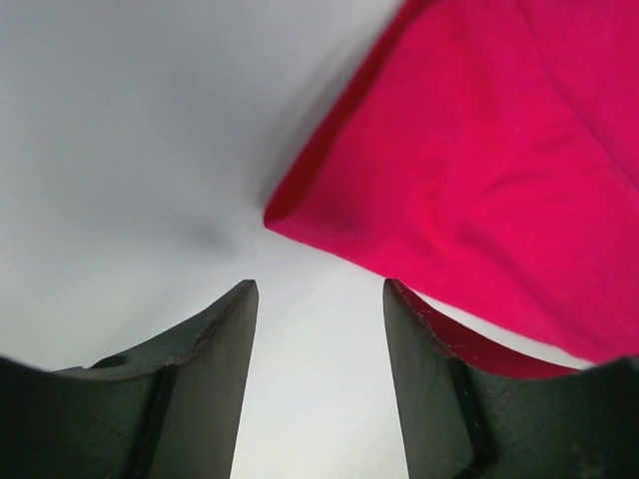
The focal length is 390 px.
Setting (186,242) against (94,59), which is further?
(186,242)

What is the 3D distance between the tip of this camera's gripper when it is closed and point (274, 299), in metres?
0.038

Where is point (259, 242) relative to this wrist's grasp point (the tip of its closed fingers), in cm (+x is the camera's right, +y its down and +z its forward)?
(-2.3, -1.5, 1.5)

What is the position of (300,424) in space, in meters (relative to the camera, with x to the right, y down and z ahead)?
(-0.012, 0.118, 0.240)

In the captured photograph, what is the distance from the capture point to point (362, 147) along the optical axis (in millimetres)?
156

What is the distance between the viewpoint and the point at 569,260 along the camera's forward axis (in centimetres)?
23.0

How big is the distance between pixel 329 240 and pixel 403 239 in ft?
0.120

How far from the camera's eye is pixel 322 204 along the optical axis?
0.163 m

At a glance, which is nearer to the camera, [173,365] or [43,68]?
[173,365]

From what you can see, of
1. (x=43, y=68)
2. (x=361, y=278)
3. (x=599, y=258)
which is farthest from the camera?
(x=599, y=258)

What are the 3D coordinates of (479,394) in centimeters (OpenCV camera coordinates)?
(2.5, 2.5, 6.0)

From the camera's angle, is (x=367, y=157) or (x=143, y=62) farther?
(x=367, y=157)

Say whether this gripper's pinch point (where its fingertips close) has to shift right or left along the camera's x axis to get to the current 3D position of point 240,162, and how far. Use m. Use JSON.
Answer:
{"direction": "left", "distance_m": 0.027}

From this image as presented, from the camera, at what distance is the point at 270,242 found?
0.166m

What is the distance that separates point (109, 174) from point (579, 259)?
0.825 ft

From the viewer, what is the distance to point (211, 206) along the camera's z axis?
0.149 meters

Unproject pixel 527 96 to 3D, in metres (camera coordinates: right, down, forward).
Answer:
(0.089, -0.059, 0.165)

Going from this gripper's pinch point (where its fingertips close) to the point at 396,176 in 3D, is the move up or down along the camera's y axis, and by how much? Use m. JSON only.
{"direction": "up", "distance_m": 0.043}

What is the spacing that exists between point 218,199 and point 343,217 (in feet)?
0.175

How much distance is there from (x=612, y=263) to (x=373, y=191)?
0.182 meters

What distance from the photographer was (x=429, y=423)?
89 millimetres

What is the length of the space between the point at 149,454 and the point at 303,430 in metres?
0.200

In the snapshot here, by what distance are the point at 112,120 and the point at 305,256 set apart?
0.298 ft

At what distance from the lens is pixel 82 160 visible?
4.97 inches

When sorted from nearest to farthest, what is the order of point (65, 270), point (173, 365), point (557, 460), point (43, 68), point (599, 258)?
point (557, 460) < point (173, 365) < point (43, 68) < point (65, 270) < point (599, 258)

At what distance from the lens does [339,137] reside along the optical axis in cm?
15.1

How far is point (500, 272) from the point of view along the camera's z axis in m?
0.220
